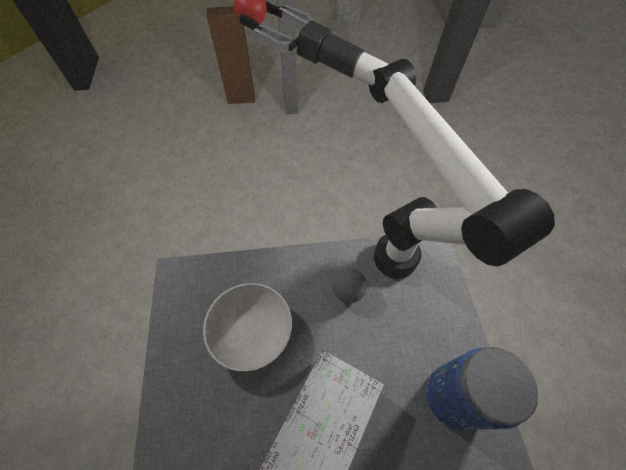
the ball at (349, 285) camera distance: 546 millimeters
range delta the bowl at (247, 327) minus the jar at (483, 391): 174 millimeters
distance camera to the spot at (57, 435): 1231 millimeters
